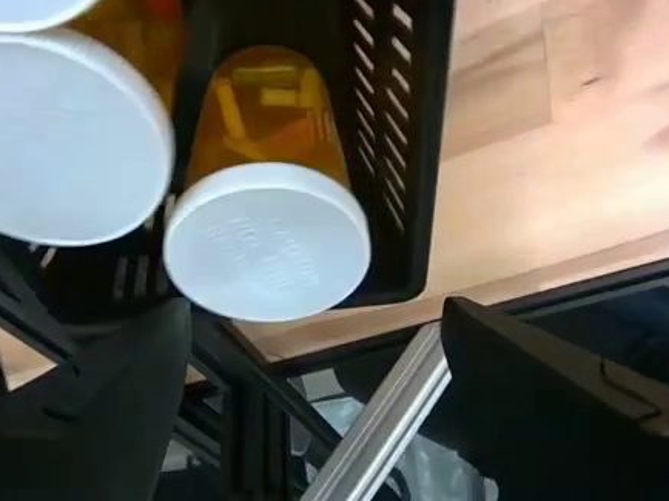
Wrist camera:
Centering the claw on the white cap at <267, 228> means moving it 1.2 centimeters left and 2.0 centimeters up.
